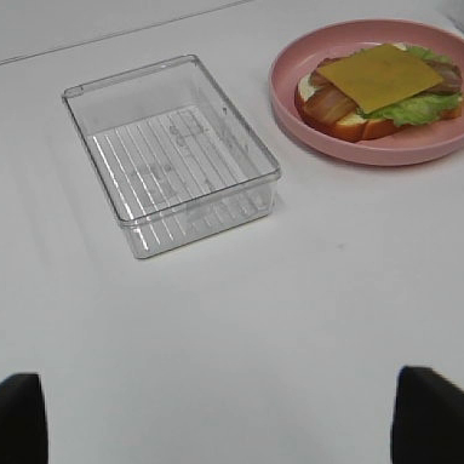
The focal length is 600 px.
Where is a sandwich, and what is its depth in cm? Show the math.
Position in the image: (387, 87)
Edges: (298, 112), (459, 70)
Span in pixels = sqrt((459 - 298)**2 + (112 - 70)**2) = 166 px
Actual span ~ 15.3 cm
Depth = focal length * actual span / span in pixels = 600 * 15.3 / 166 = 55.3 cm
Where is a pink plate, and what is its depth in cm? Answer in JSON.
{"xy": [425, 142], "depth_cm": 53.6}
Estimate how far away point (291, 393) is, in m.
0.389
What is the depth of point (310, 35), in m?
0.620
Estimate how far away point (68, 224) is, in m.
0.501
